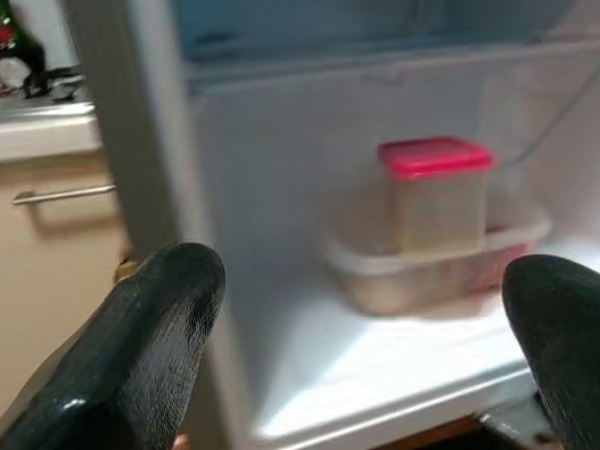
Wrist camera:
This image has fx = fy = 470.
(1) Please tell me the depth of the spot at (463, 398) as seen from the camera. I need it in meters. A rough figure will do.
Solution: 0.29 m
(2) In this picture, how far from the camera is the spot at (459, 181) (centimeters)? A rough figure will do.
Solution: 30 cm
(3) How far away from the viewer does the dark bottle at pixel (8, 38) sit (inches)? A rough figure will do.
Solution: 35 in
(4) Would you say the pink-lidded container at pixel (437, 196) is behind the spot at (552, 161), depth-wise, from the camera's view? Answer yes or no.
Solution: no
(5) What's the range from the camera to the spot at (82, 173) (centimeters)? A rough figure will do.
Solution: 61 cm
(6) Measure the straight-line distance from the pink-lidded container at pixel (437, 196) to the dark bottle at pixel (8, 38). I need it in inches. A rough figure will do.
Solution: 37 in
